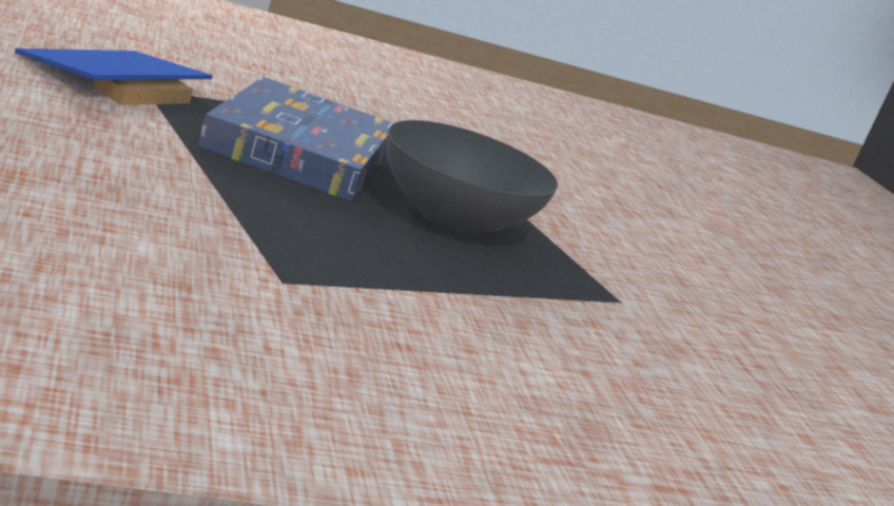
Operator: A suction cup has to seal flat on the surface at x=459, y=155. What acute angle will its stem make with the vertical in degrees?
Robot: 59
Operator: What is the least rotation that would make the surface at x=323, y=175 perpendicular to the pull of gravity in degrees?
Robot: 90
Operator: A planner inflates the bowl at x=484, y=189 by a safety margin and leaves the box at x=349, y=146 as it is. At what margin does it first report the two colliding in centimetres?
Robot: 1.7
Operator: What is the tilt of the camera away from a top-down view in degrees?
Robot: 69
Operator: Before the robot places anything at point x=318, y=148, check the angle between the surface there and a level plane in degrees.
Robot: 1
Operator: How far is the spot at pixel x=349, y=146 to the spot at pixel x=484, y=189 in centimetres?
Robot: 16.7
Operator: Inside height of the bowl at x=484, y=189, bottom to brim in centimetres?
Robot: 5.9
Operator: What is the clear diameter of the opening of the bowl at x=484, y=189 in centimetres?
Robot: 17.4
